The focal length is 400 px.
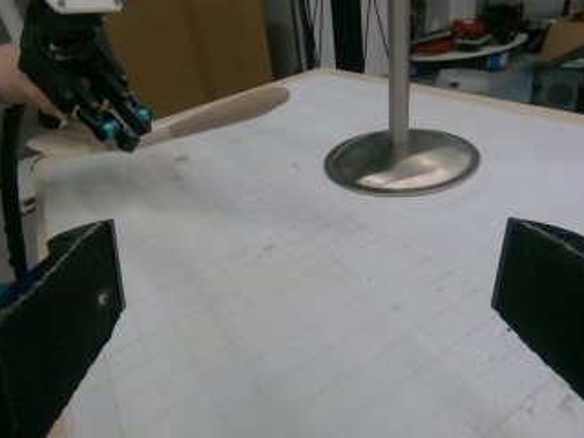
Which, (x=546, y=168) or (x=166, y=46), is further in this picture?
(x=166, y=46)

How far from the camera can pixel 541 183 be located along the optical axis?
33.6 cm

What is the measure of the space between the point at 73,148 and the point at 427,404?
1.249ft

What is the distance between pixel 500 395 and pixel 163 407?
167 mm

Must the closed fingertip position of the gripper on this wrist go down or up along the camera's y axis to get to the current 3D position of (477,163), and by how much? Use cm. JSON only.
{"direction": "up", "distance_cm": 5.7}

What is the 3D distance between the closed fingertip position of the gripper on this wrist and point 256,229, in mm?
225

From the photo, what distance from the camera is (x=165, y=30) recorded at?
159.7 centimetres

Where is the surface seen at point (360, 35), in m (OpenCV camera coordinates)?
(0.245, -0.664, 1.451)

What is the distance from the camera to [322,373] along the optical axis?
21.2 centimetres

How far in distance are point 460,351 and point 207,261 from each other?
0.18 meters

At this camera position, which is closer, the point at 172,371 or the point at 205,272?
the point at 172,371

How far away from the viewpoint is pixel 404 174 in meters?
0.37

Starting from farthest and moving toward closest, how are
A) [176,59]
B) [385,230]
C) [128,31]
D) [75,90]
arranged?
1. [176,59]
2. [128,31]
3. [75,90]
4. [385,230]

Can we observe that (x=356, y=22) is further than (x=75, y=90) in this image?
Yes

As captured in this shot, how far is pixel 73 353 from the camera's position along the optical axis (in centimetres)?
6.9

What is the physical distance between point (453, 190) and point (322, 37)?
4.156 ft

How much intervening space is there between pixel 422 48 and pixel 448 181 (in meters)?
2.69

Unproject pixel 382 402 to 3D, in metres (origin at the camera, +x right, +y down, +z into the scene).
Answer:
(0.043, 0.089, 0.195)

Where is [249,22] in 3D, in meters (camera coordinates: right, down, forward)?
(-0.196, -0.889, 1.780)

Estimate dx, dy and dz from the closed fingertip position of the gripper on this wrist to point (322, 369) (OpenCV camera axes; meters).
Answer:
(0.015, 0.074, 0.101)

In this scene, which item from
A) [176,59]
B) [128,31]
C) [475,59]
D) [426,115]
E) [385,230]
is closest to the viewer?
[385,230]

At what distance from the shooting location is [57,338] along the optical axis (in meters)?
0.06

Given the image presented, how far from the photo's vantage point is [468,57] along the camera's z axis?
2.55m

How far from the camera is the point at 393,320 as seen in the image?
0.24 metres

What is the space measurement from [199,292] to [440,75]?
2.74 meters

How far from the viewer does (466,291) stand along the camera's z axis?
0.25 meters

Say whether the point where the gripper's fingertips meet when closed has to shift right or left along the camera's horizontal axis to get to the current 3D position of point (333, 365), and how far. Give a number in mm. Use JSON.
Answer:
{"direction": "right", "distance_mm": 21}
